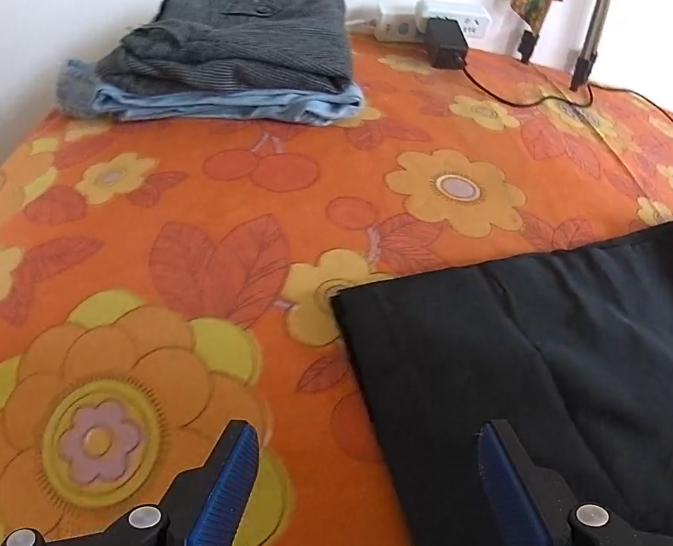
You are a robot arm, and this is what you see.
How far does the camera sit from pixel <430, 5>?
470 millimeters
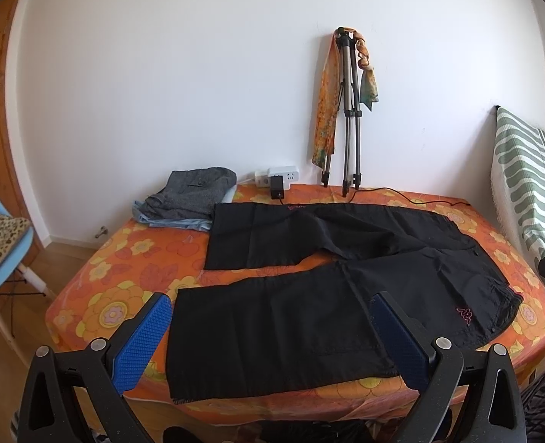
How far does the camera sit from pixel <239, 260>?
426 millimeters
